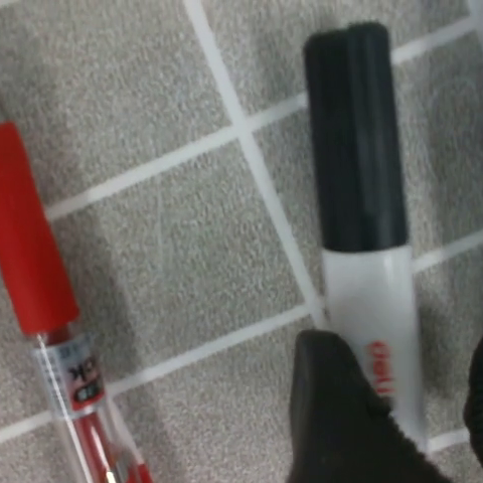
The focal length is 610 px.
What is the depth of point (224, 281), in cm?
12.5
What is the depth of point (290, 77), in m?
0.117
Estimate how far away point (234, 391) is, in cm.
12.9
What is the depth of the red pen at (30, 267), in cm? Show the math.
Real size: about 1.1 cm
Edge pixels: (3, 278), (60, 257)
Apparent size = sqrt((60 - 3)^2 + (278 - 257)^2) = 61 px
Depth = focal length * real size / apparent size = 610 * 1.1 / 61 = 11.0 cm
